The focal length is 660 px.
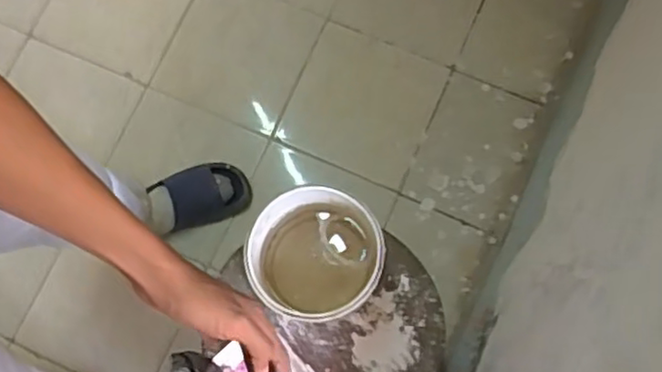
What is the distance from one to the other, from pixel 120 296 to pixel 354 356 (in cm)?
62.1

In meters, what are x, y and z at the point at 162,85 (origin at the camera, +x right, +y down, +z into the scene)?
(-0.370, -0.222, 1.459)

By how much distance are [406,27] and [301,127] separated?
0.32 metres

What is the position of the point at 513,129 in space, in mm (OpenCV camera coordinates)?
(396, -121, 1436)

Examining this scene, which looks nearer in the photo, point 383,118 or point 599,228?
point 599,228

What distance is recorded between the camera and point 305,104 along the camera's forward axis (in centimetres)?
144.9

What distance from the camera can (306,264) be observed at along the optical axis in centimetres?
89.8

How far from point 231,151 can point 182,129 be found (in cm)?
11.8

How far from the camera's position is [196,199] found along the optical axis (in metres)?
1.34

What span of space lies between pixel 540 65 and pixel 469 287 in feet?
1.71

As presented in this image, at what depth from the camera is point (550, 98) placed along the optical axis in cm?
144.8

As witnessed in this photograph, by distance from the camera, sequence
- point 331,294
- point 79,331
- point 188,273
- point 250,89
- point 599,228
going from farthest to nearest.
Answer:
point 250,89, point 79,331, point 599,228, point 331,294, point 188,273

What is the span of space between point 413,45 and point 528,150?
339mm

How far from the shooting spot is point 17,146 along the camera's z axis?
412 millimetres

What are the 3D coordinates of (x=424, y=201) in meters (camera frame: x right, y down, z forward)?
(0.197, 0.034, 1.401)

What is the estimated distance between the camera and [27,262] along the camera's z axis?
1.48 meters

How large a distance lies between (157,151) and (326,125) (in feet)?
1.22

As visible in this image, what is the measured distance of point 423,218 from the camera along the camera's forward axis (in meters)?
1.39

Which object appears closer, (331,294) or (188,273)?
(188,273)

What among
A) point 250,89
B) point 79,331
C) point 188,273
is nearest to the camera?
point 188,273

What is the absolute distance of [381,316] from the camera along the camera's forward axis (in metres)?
0.90

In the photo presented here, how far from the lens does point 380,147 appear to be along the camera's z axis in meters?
1.42

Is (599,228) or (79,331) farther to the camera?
(79,331)
